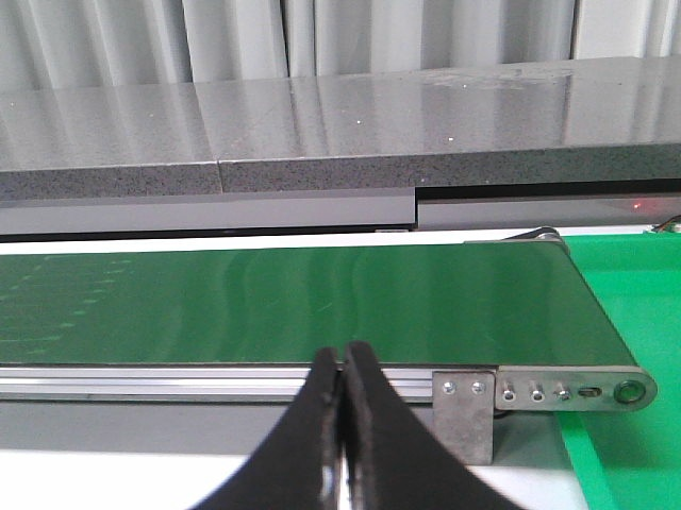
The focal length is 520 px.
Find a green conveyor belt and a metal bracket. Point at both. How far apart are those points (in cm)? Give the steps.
Green conveyor belt: at (628, 457), depth ~ 30.7 cm
Metal bracket: at (462, 393), depth ~ 29.0 cm
Offset in the image plane ~ 10.8 cm
Depth offset = 30.7 - 29.0 = 1.7 cm
Total distance = sqrt(offset in the image plane**2 + depth offset**2) = sqrt(10.8**2 + 1.7**2) = 10.9 cm
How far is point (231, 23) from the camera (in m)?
1.16
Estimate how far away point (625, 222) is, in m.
0.59
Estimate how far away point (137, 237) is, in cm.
65.7
